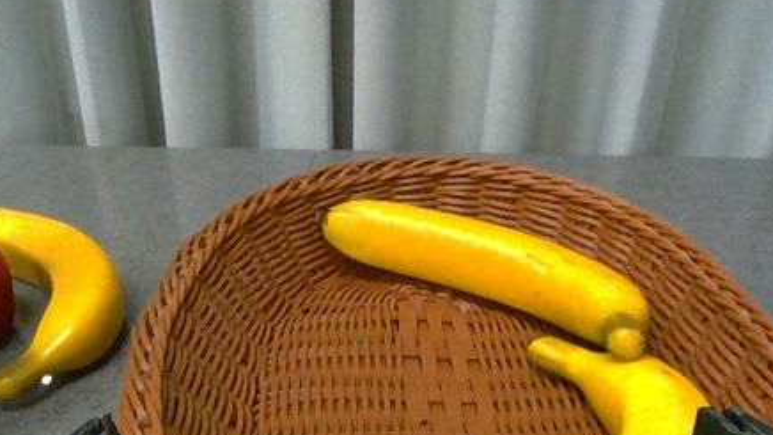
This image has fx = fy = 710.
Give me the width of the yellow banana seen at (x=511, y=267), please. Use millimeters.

39

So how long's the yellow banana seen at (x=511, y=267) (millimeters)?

177

